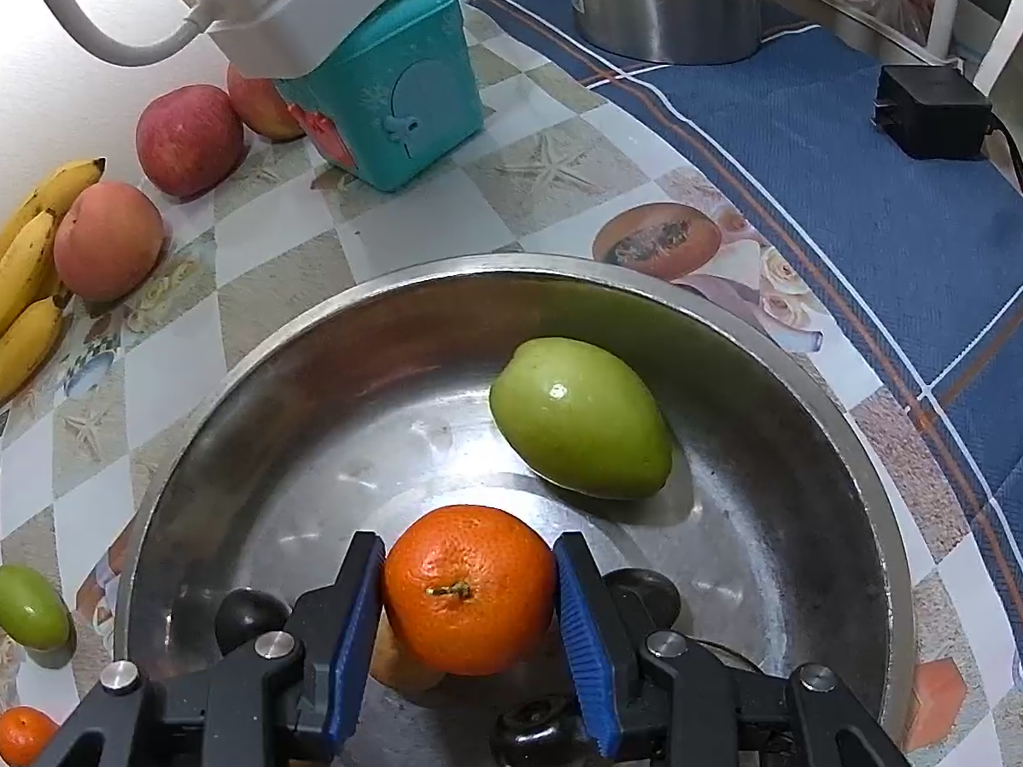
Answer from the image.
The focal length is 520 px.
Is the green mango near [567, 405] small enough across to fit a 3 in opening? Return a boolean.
true
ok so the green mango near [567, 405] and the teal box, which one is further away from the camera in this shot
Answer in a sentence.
The teal box sits farther back.
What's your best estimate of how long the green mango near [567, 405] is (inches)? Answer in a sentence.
It's 2.0 in long.
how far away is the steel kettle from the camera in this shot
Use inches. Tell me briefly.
Estimated at 8.1 in.
